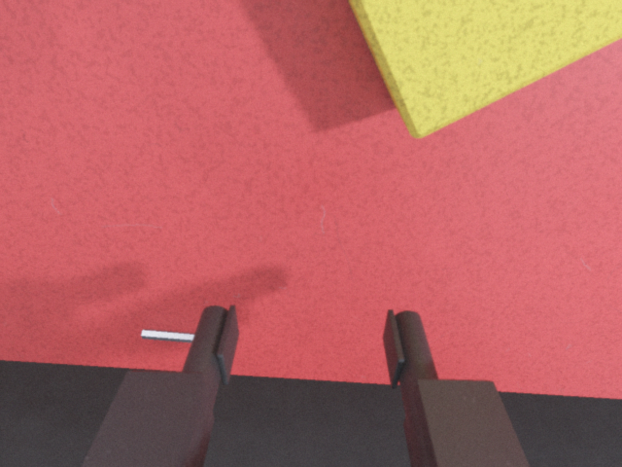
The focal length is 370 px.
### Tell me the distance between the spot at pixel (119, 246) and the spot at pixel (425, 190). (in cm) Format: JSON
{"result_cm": 14.0}

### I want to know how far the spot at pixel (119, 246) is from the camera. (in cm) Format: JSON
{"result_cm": 17.4}

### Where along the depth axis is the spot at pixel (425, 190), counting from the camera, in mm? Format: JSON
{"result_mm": 153}

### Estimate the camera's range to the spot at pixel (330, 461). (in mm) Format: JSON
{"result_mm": 419}

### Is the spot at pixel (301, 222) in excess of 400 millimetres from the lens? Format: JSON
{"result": false}

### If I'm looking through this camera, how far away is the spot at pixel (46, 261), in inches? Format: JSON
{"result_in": 7.1}

